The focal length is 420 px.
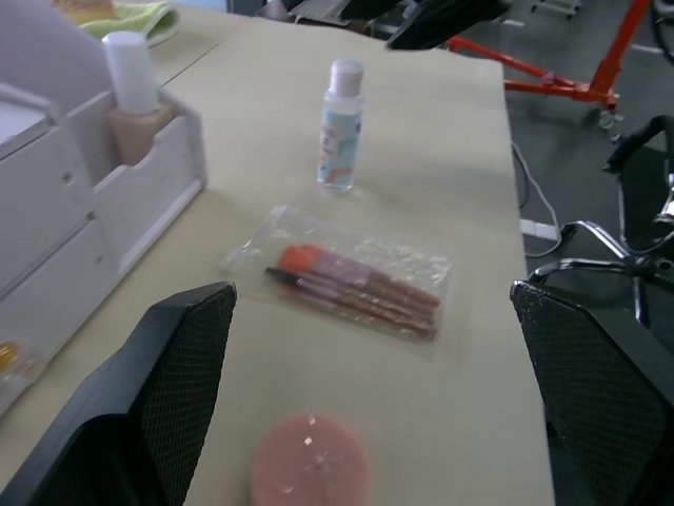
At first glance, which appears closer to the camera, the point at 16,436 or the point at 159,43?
the point at 16,436

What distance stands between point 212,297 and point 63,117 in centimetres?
15.7

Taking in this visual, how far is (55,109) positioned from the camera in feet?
0.603

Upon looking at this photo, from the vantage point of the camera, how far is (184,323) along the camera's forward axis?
2.86 inches

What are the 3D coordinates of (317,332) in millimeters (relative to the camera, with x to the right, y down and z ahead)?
(-10, 48, 253)

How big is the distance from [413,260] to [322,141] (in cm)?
11.9

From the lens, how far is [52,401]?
0.691ft

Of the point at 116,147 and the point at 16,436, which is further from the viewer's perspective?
the point at 116,147

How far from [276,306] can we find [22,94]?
6.54 inches

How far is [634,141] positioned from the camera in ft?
3.566

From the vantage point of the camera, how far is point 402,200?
0.355m

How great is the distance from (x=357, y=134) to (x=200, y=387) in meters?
0.281

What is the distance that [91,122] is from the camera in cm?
26.4

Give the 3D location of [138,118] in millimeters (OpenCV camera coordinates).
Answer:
(-128, -87, 271)

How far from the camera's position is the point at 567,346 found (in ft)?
0.252

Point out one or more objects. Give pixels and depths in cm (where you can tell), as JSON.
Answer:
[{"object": "chair", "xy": [632, 212], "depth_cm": 99.6}, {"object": "orange stand", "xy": [603, 80]}]

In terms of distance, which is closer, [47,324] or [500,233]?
[47,324]

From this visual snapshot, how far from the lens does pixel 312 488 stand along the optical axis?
186mm
